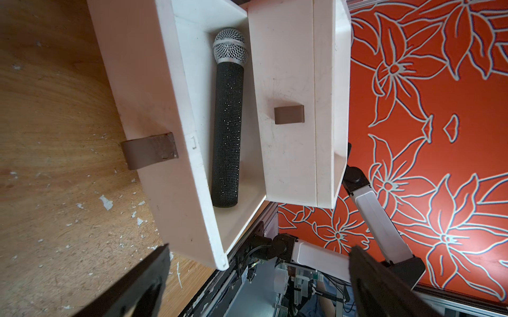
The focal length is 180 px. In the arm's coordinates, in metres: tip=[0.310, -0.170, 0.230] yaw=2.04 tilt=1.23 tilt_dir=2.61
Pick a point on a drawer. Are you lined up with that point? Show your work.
Drawer: at (156, 36)
Where the gripper would land, going straight down: (59, 214)
Offset right in the picture ≈ -0.011 m (measured parallel to the ground, though from here the point appears right of the landing spot)
Offset up in the picture ≈ 0.127 m
Picture right, in the arm's axes = (cos(yaw), sin(yaw)) = (cos(2.04), sin(2.04)) = (-0.452, 0.892)
Picture up, in the arm's axes = (-sin(yaw), cos(yaw)) = (-0.892, -0.452)
Move = offset right · picture right + offset up · picture up = -0.011 · (-0.452, 0.892) + 0.127 · (-0.892, -0.452) = (-0.108, -0.067) m
New position = tip + move = (0.310, -0.170) + (-0.108, -0.067) = (0.202, -0.237) m
Length of the move = √((-0.108)² + (-0.067)²) = 0.127 m
Lined up (within 0.02 m)? 0.127 ≥ 0.02, so no
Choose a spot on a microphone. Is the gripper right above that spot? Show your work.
Microphone: at (230, 51)
Where the gripper would land, going straight down: (59, 214)
Offset right in the picture ≈ 0.105 m
Offset up in the picture ≈ 0.187 m
Picture right, in the arm's axes = (cos(yaw), sin(yaw)) = (cos(2.04), sin(2.04)) = (-0.452, 0.892)
Picture up, in the arm's axes = (-sin(yaw), cos(yaw)) = (-0.892, -0.452)
Move = offset right · picture right + offset up · picture up = 0.105 · (-0.452, 0.892) + 0.187 · (-0.892, -0.452) = (-0.214, 0.009) m
New position = tip + move = (0.310, -0.170) + (-0.214, 0.009) = (0.096, -0.161) m
Length of the move = √((-0.214)² + 0.009²) = 0.214 m
Lined up (within 0.02 m)? 0.214 ≥ 0.02, so no
